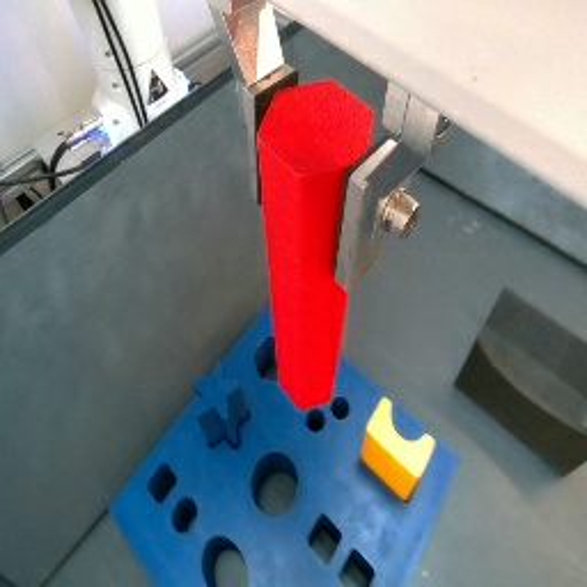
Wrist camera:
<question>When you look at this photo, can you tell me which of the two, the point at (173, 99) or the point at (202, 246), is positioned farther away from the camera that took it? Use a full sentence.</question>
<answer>Of the point at (173, 99) and the point at (202, 246), the one with the larger depth is the point at (173, 99).</answer>
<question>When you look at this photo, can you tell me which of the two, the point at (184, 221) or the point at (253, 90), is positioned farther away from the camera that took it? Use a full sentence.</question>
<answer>Of the point at (184, 221) and the point at (253, 90), the one with the larger depth is the point at (184, 221).</answer>
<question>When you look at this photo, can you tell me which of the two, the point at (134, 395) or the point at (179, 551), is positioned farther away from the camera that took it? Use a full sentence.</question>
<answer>Of the point at (134, 395) and the point at (179, 551), the one with the larger depth is the point at (134, 395).</answer>
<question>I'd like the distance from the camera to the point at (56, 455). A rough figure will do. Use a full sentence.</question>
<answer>From where the picture was taken, the point at (56, 455) is about 13 in away.</answer>
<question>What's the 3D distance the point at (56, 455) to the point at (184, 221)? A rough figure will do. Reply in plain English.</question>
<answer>Straight-line distance, the point at (56, 455) to the point at (184, 221): 9 in.</answer>
